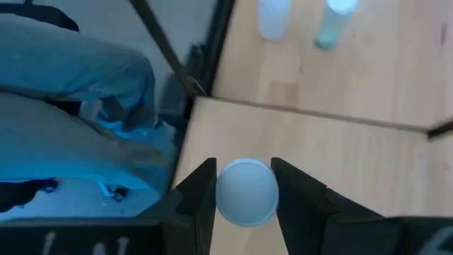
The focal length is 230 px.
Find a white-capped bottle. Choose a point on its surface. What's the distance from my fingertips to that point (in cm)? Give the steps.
Where the fingertips would meet: at (248, 167), depth ≈ 10.9 cm
White-capped bottle: at (246, 193), depth ≈ 8.9 cm
Ahead = object depth - fingertip depth = 8.9 - 10.9 = -2.0 cm
Right of the fingertips ≈ -0.3 cm
Down from the fingertips ≈ 0.7 cm
Straight-line distance = √(ahead² + right² + down²) = √((-2.0)² + (-0.3)² + 0.7²) = 2.1 cm
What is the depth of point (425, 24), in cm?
24.6
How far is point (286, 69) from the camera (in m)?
0.262
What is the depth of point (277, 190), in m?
0.090
